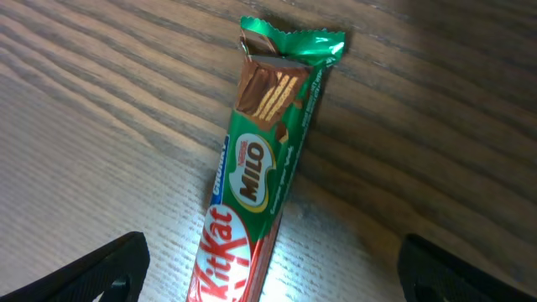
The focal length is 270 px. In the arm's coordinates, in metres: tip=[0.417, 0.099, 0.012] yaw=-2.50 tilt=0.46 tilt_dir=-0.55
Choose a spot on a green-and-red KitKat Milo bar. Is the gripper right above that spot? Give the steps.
Green-and-red KitKat Milo bar: at (263, 168)
Spot straight below the gripper: (270, 241)
Gap right in the picture ≈ -0.002 m
Gap up in the picture ≈ 0.028 m
Picture right, in the arm's axes = (cos(yaw), sin(yaw)) = (cos(-2.50), sin(-2.50)) = (-0.801, -0.598)
Picture up, in the arm's axes = (-sin(yaw), cos(yaw)) = (0.598, -0.801)
Move = gap right · picture right + gap up · picture up = -0.002 · (-0.801, -0.598) + 0.028 · (0.598, -0.801) = (0.018, -0.021) m
New position = tip + move = (0.417, 0.099) + (0.018, -0.021) = (0.435, 0.078) m
Distance to move = √(0.018² + (-0.021)²) = 0.028 m
Lined up (within 0.02 m)? 0.028 ≥ 0.02, so no
